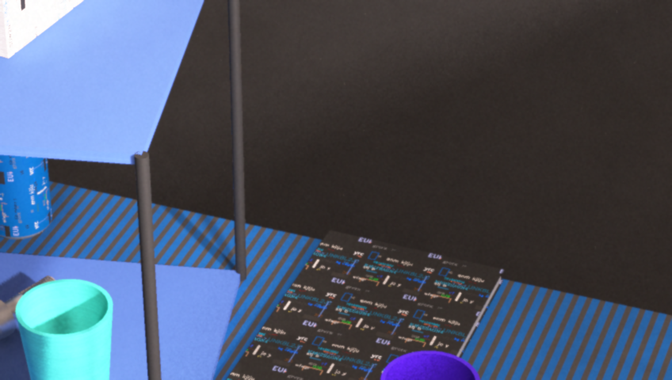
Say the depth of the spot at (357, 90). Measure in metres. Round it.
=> 2.0 m
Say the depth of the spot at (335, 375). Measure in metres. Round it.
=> 1.5 m
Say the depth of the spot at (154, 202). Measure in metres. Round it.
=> 2.1 m
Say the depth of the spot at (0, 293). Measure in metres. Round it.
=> 1.6 m
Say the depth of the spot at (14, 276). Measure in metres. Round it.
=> 1.6 m
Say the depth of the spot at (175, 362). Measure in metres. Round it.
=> 1.5 m
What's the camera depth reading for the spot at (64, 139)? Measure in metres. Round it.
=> 1.2 m
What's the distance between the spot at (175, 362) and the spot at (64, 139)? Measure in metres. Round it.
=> 0.4 m
